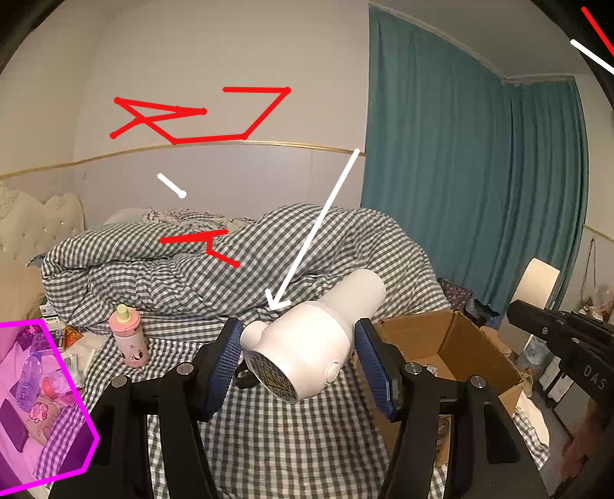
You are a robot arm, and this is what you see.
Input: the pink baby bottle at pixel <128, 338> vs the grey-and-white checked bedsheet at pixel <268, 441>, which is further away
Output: pink baby bottle
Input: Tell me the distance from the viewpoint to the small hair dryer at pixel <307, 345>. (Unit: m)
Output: 0.100
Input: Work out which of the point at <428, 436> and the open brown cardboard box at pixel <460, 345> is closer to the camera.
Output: point at <428, 436>
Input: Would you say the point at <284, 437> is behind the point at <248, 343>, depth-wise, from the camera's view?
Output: yes
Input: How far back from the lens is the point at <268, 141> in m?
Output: 1.222
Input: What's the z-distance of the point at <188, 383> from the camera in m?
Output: 0.069
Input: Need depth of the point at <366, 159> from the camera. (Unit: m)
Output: 1.347
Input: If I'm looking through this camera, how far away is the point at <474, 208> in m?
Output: 1.595
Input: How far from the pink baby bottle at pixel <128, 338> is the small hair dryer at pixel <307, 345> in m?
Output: 0.525
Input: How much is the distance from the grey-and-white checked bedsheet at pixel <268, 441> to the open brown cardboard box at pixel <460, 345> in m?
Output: 0.488
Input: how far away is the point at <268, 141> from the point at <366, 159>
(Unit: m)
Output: 0.611
